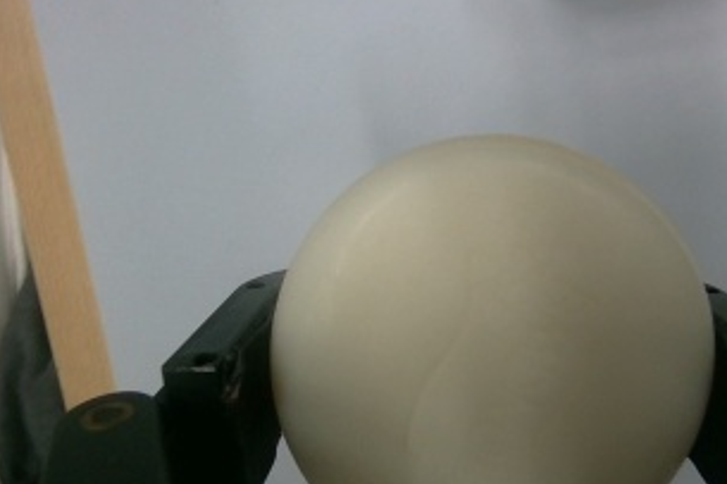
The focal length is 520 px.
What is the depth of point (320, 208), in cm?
16.6
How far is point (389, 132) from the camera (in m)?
0.16
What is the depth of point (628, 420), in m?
0.07
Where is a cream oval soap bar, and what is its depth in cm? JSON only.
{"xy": [494, 339], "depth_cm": 6.5}
